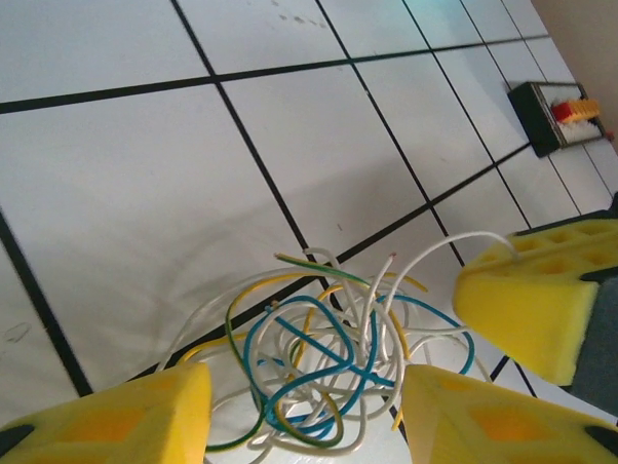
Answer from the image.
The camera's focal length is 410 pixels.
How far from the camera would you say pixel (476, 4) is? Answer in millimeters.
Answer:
Pixel (476, 4) sits about 398 mm away.
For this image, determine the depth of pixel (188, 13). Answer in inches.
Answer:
The depth is 7.4 in.
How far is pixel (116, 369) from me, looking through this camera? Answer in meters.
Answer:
Approximately 0.125 m.
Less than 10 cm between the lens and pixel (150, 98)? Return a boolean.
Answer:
False
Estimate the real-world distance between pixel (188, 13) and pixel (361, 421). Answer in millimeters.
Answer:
Close to 193 mm.
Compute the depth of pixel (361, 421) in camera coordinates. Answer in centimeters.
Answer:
Maybe 15.4 cm.
